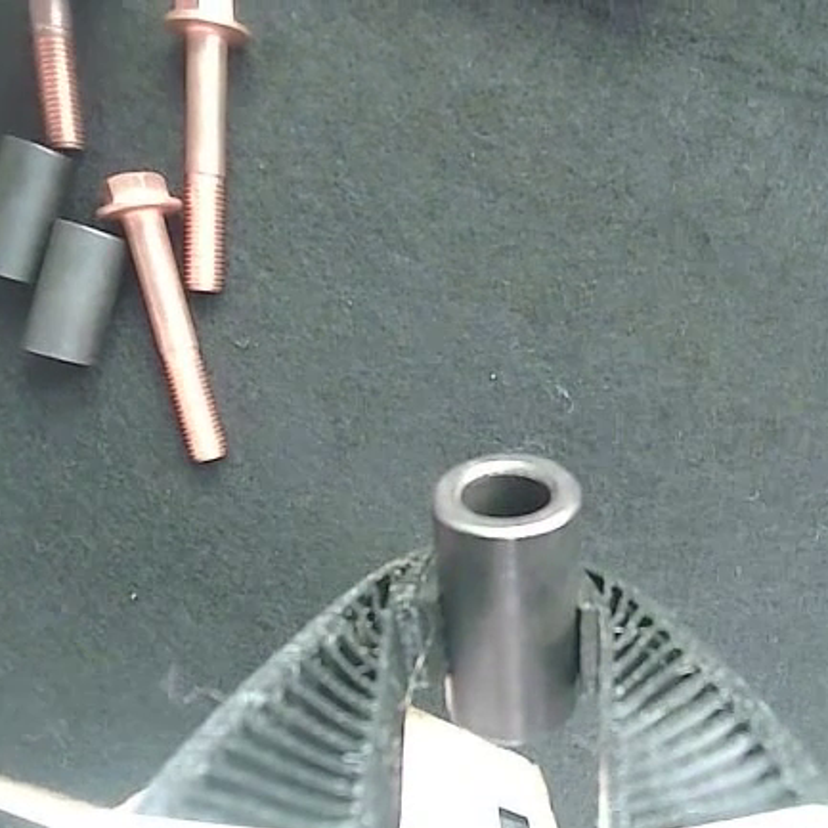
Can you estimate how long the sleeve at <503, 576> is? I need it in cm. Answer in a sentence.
The longest side of the sleeve at <503, 576> is approximately 4.1 cm.

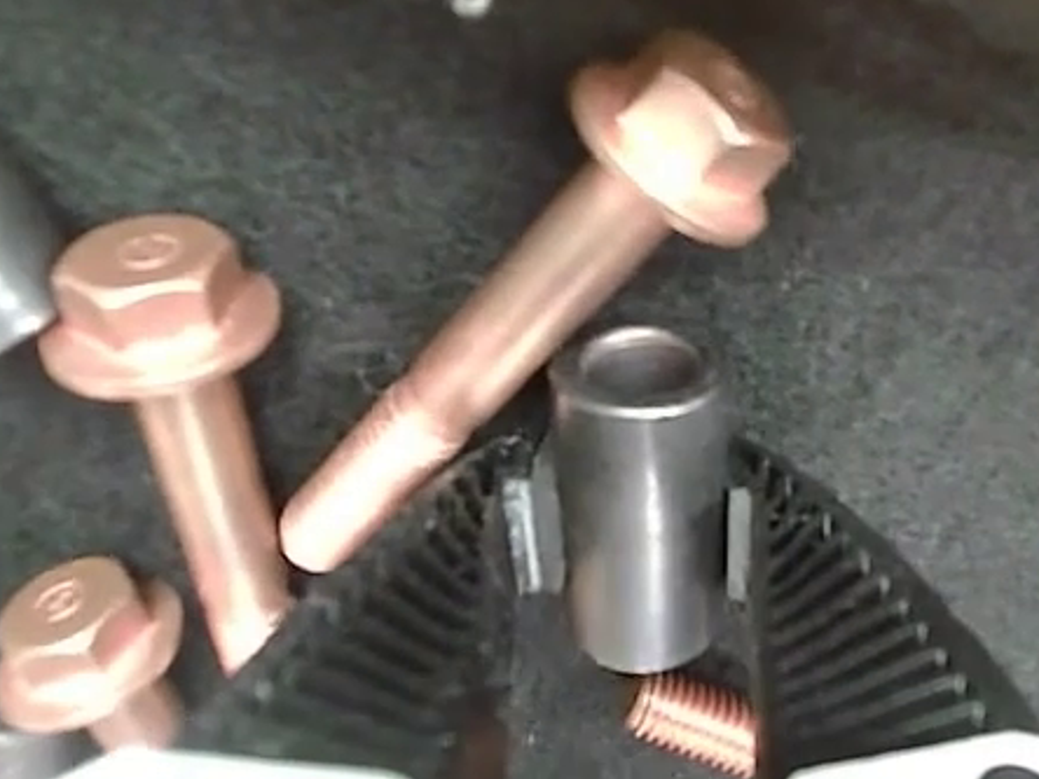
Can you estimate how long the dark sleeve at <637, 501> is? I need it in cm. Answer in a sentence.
The longest side of the dark sleeve at <637, 501> is approximately 4.0 cm.

